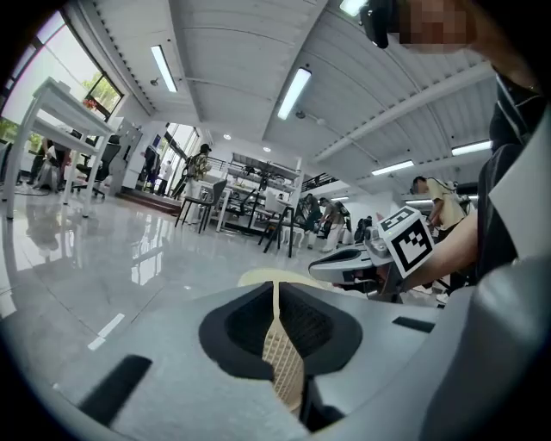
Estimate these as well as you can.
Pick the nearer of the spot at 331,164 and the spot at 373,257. The spot at 373,257.
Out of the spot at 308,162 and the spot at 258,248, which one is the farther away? The spot at 308,162.
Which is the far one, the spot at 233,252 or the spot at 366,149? The spot at 366,149.
